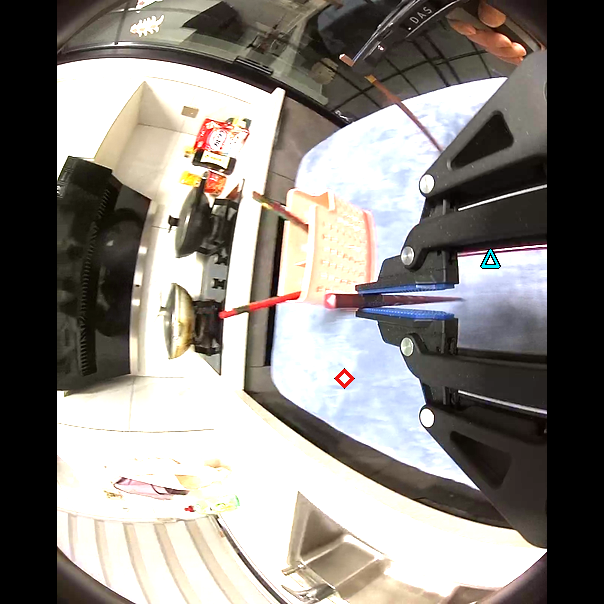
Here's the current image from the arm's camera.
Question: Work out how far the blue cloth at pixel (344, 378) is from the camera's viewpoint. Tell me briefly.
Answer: The range from the camera to the blue cloth at pixel (344, 378) is 40.9cm.

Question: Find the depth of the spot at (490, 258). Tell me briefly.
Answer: The spot at (490, 258) lies at roughly 22.7cm from the camera.

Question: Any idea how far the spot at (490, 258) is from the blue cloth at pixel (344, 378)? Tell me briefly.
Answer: The 3D distance between the spot at (490, 258) and the blue cloth at pixel (344, 378) comes to 31.8cm.

